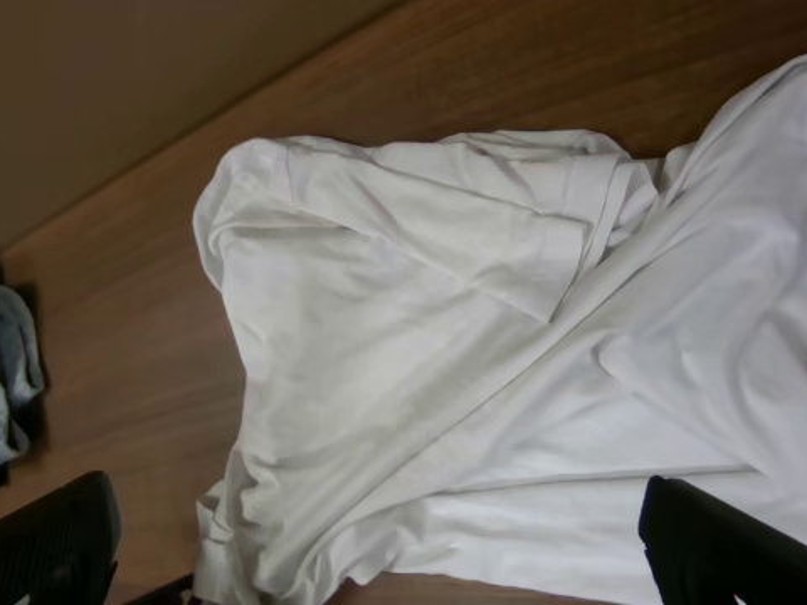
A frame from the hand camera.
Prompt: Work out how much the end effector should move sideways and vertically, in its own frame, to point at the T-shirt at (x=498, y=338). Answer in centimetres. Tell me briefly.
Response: It's 6.2 cm right and 8.3 cm down.

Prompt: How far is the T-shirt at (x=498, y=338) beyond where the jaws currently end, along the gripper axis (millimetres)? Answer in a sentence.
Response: Measured along the approach axis, the fingertips are short of the T-shirt at (x=498, y=338) by 214 mm.

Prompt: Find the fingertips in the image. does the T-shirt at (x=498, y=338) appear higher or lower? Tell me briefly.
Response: The T-shirt at (x=498, y=338) is higher in the image.

